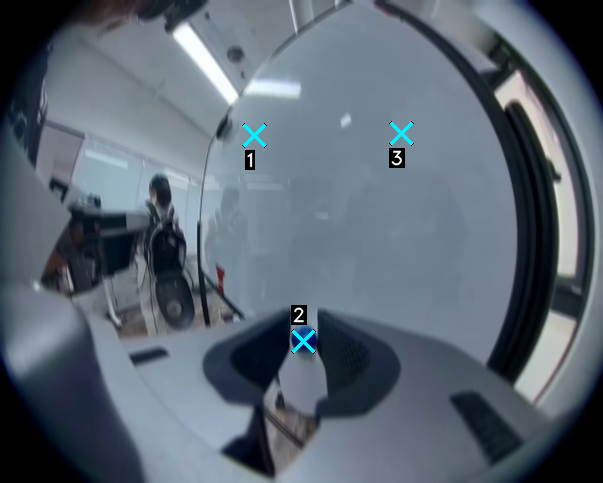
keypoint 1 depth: 30 cm.
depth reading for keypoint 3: 10 cm.
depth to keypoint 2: 9 cm.
